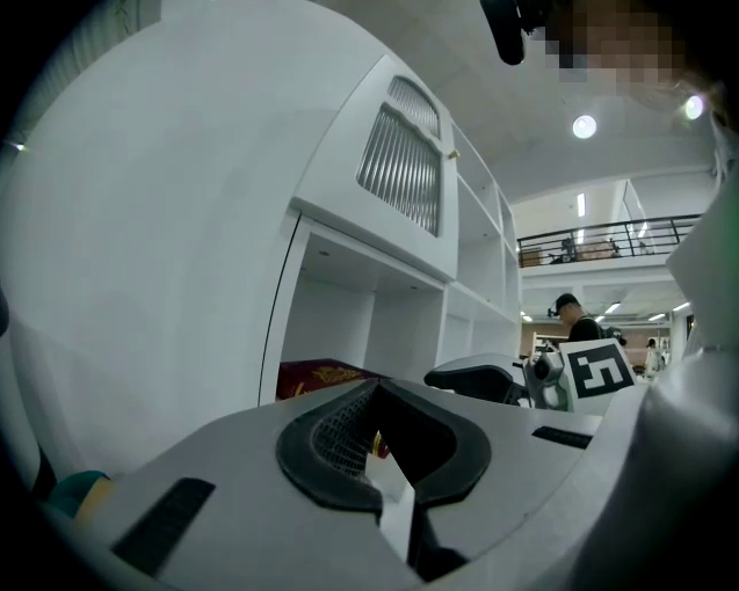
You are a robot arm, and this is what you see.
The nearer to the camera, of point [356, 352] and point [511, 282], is point [356, 352].
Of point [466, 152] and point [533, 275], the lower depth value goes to point [466, 152].
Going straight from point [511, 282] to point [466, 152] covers 64.4 cm.
